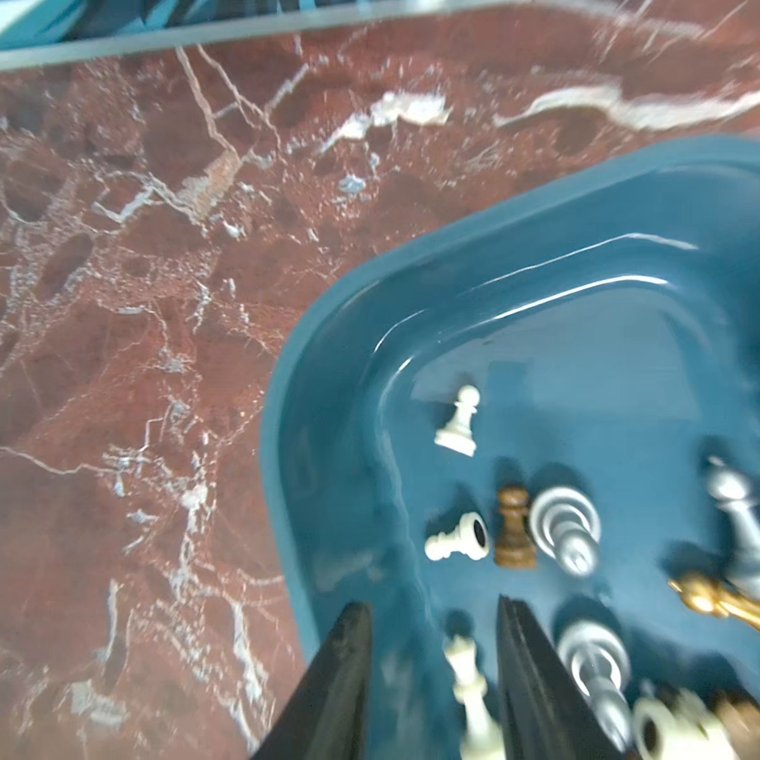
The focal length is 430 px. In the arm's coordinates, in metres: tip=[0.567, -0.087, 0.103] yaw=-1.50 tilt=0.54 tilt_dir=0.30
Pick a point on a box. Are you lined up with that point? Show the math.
Box: at (681, 218)
Where the gripper would land: (458, 526)
Offset right in the picture: about 0.068 m
Offset up in the picture: about 0.093 m
Picture right, in the arm's axes = (cos(yaw), sin(yaw)) = (cos(-1.50), sin(-1.50)) = (0.071, -0.997)
Picture up, in the arm's axes = (-sin(yaw), cos(yaw)) = (0.997, 0.071)
Move = offset right * picture right + offset up * picture up = 0.068 * (0.071, -0.997) + 0.093 * (0.997, 0.071) = (0.098, -0.061) m
New position = tip + move = (0.567, -0.087) + (0.098, -0.061) = (0.665, -0.148) m
Distance to move = sqrt(0.098^2 + (-0.061)^2) = 0.115 m
Lined up (within 0.02 m)? 0.115 >= 0.02, so no
